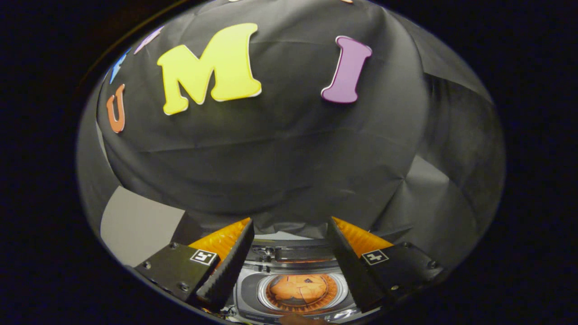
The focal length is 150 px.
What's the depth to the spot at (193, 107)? About 31.8 centimeters.
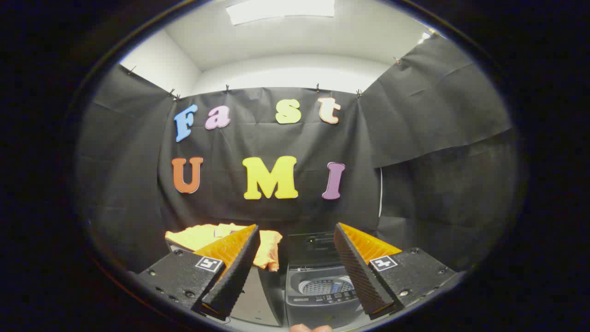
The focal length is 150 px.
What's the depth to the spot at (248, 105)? About 102.6 centimeters.
